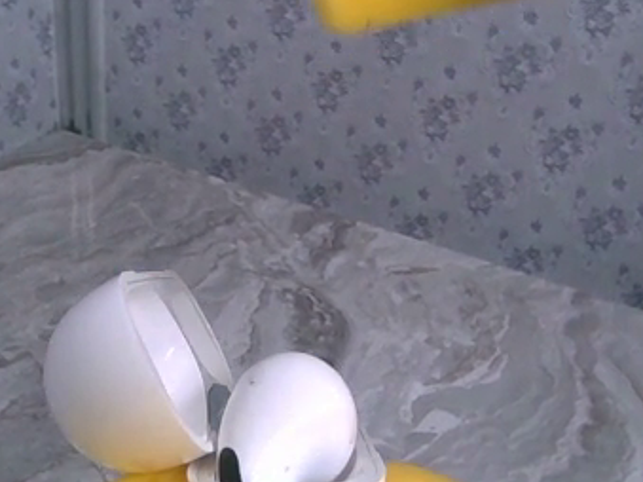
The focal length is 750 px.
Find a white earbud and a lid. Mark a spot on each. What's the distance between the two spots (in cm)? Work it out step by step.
White earbud: pixel (289, 429), depth: about 7.5 cm
Lid: pixel (133, 365), depth: about 7.3 cm
Gap across the image: about 1.7 cm
Depth gap = 7.5 - 7.3 = 0.2 cm
Straight-line distance = sqrt(gap across the image^2 + depth gap^2) = sqrt(1.7^2 + 0.2^2) = 1.7 cm
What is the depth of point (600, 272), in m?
0.710
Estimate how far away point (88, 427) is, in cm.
7.7
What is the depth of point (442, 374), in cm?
54.4
